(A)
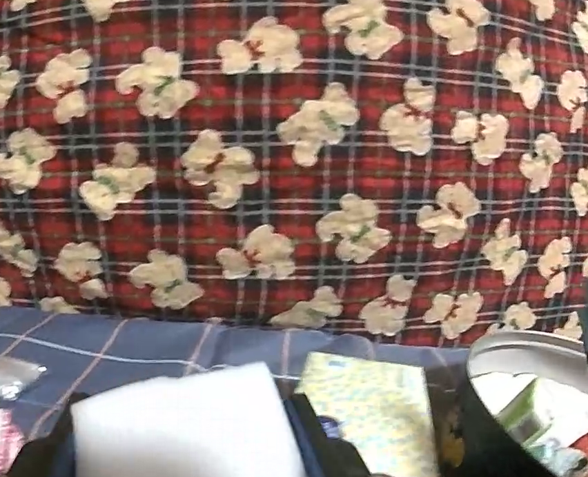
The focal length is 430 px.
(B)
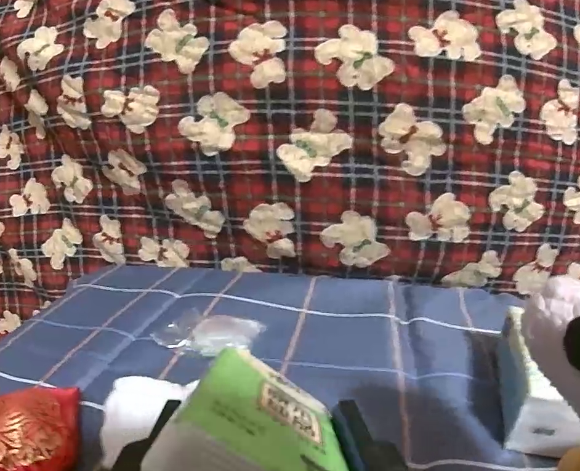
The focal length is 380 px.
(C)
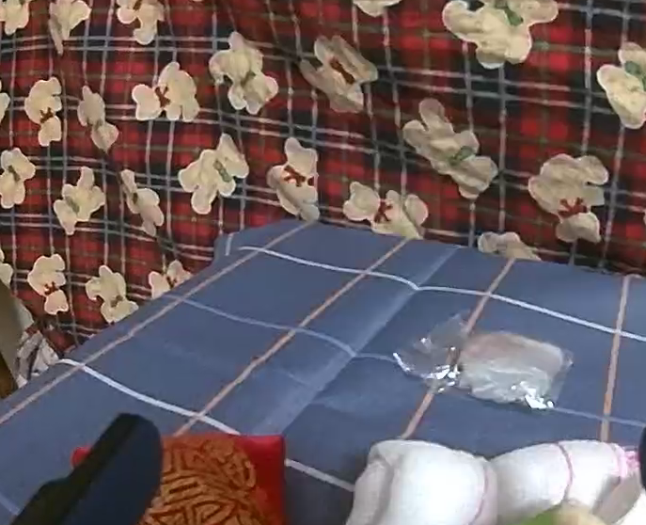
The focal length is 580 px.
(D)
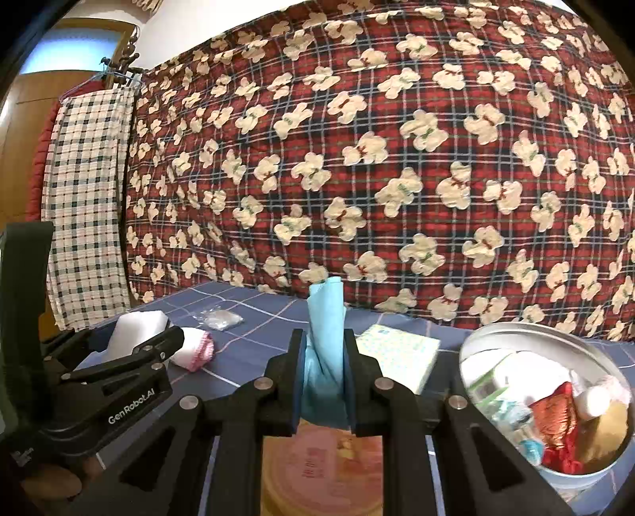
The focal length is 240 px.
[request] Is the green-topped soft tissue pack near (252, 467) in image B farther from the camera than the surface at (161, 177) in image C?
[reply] No.
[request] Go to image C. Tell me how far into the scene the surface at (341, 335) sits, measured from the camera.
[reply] ~0.330 m.
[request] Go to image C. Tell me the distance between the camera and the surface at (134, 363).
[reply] ~0.306 m.
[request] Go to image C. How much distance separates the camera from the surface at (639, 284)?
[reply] ~0.375 m.
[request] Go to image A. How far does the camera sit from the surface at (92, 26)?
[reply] ~0.350 m.
